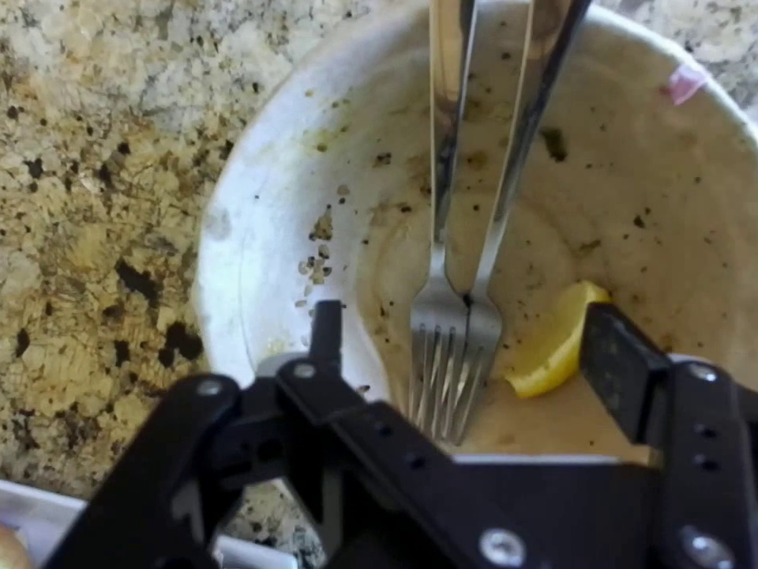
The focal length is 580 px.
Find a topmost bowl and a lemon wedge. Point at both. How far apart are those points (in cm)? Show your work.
Topmost bowl: at (688, 238), depth ≈ 20.5 cm
Lemon wedge: at (553, 352), depth ≈ 23.7 cm
Difference across the image ≈ 5.7 cm
Depth difference = 23.7 − 20.5 = 3.2 cm
Straight-line distance = √(difference across the image² + depth difference²) = √(5.7² + 3.2²) = 6.5 cm
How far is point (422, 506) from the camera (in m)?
0.07
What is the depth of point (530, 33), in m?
0.18
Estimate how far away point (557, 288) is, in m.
0.24
